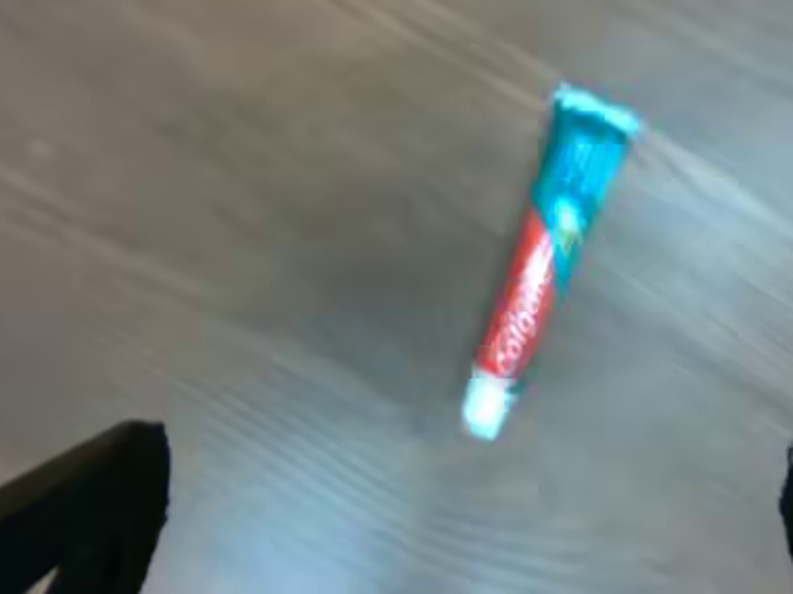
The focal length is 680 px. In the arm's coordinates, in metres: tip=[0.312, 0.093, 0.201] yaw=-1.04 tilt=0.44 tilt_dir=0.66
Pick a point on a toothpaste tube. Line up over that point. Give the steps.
Toothpaste tube: at (538, 260)
Spot straight below the gripper: (497, 291)
Gap right in the picture: about 0.017 m
Gap up in the picture: about 0.015 m
Picture right, in the arm's axes = (cos(yaw), sin(yaw)) = (cos(-1.04), sin(-1.04)) = (0.506, -0.862)
Picture up, in the arm's axes = (-sin(yaw), cos(yaw)) = (0.862, 0.506)
Move = gap right * picture right + gap up * picture up = 0.017 * (0.506, -0.862) + 0.015 * (0.862, 0.506) = (0.022, -0.007) m
New position = tip + move = (0.312, 0.093) + (0.022, -0.007) = (0.334, 0.086) m
Distance to move = sqrt(0.022^2 + (-0.007)^2) = 0.023 m
Lined up already (within 0.02 m)? 0.023 >= 0.02, so no
